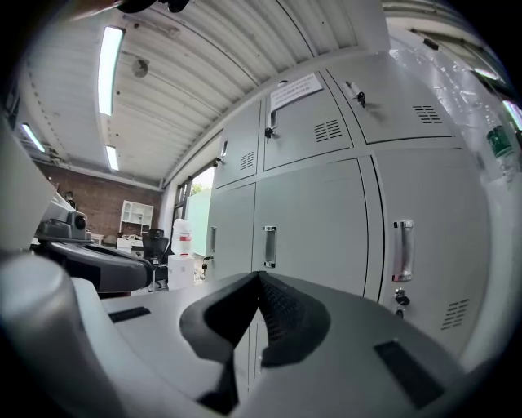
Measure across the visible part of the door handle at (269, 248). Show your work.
Physical size ≈ 10.9 cm
Opposite edges: (269, 226), (270, 267)
Size in pixels = sqrt((270 - 269)^2 + (267 - 226)^2) = 41 px
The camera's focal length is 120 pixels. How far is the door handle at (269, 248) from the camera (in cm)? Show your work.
Distance from the camera = focal length * physical size / size in pixels = 120 * 10.9 / 41 = 31.9 cm
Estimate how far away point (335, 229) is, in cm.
23.1
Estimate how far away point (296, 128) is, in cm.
33.4
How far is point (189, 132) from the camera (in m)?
1.80
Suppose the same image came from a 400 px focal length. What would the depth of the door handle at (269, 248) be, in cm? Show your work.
Distance from the camera = focal length * physical size / size in pixels = 400 * 10.9 / 41 = 106.3 cm
